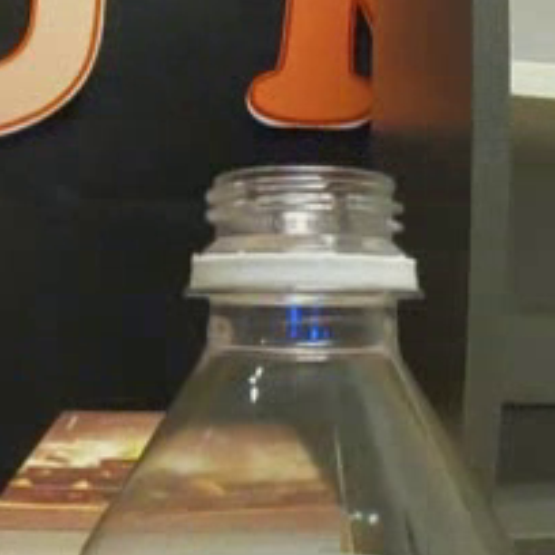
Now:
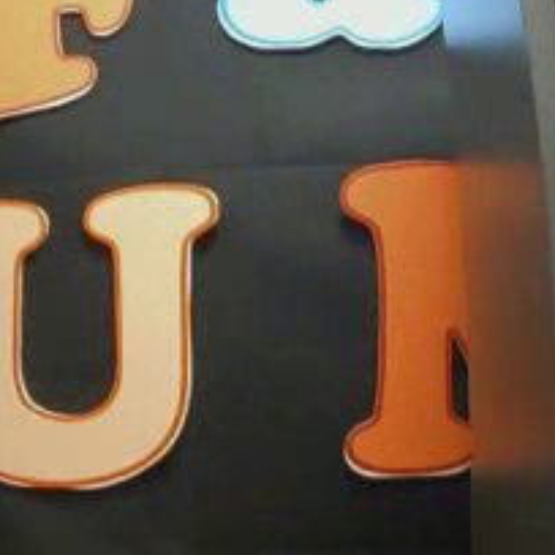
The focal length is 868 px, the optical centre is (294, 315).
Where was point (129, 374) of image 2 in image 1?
[41, 26]
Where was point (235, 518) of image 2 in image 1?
[130, 164]
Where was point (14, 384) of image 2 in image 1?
out of view
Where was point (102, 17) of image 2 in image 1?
out of view
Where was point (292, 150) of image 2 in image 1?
out of view
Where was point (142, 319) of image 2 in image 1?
out of view
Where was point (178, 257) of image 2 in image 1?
out of view
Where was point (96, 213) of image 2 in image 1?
out of view
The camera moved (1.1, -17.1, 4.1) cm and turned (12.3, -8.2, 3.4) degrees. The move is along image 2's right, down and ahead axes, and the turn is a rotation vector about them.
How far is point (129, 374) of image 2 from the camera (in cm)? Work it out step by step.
Match in image 1: (41, 26)
Lens distortion: too large to triangulate
Depth ≈ 75.2 cm
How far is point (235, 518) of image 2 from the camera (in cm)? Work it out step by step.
Match in image 1: (130, 164)
Lens distortion: too large to triangulate
Depth ≈ 72.8 cm
